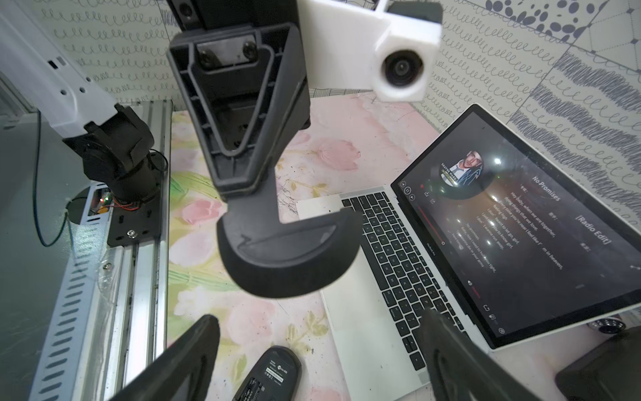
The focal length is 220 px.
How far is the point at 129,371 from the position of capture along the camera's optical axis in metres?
0.270

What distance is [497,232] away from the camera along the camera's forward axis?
1.093 ft

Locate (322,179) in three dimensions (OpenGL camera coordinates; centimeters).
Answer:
(1.1, 3.5, -49.7)

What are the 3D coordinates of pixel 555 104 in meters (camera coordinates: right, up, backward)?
(0.475, 0.169, -0.446)

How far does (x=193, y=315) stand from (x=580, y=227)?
0.509 meters

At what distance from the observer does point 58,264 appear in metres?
0.326

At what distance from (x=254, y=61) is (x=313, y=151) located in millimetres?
439

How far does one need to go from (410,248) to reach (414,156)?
266mm

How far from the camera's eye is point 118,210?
38.3 cm

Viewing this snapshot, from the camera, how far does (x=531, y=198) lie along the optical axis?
1.017ft

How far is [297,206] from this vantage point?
0.433 m

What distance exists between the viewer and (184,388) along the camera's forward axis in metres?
0.076

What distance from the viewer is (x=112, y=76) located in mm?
534

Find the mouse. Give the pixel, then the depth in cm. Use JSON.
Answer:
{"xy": [267, 374], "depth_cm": 26.2}

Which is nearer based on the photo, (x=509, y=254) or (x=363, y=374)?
(x=363, y=374)

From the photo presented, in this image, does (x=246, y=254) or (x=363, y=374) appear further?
(x=363, y=374)

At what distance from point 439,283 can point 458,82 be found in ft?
1.732

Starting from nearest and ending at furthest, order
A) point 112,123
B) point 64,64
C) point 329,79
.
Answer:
1. point 329,79
2. point 64,64
3. point 112,123
